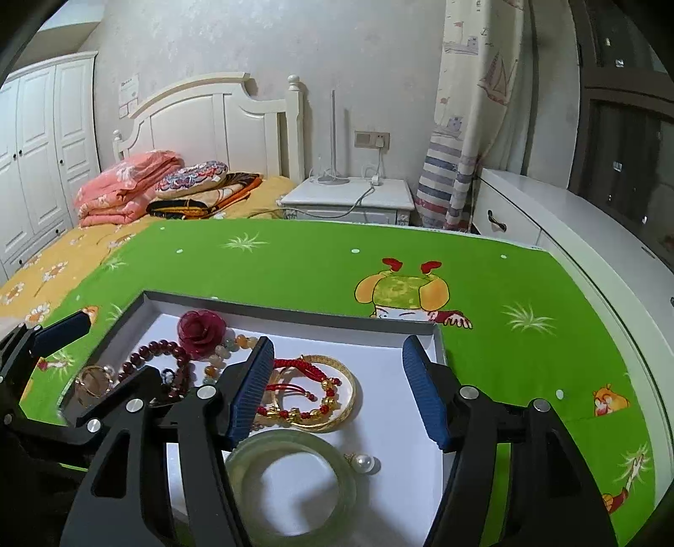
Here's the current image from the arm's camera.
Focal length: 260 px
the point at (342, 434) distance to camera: 149 millimetres
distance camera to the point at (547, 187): 575 millimetres
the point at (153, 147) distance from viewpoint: 1256 millimetres
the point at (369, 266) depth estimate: 312 millimetres
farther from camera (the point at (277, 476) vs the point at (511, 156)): the point at (511, 156)
